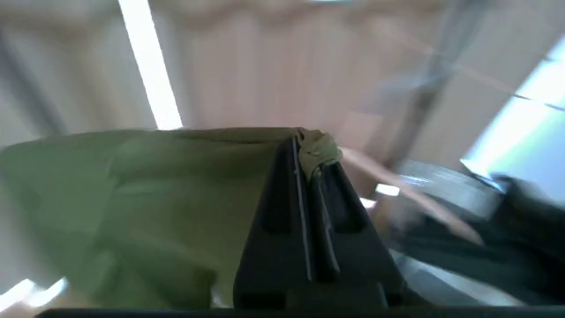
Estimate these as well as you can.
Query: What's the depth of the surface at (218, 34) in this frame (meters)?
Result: about 0.592 meters
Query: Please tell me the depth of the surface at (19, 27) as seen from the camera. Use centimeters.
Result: about 48.1 centimeters
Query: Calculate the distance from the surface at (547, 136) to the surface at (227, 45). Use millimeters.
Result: about 1354 millimeters
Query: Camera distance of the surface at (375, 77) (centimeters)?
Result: about 84.4 centimeters
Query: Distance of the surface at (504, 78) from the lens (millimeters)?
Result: about 1070 millimeters
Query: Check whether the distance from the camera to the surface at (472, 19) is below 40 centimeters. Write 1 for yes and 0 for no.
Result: 0
